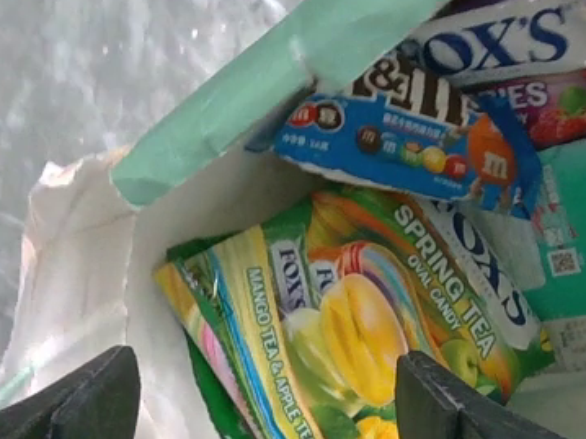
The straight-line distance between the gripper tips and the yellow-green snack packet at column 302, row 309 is 8.6 centimetres.
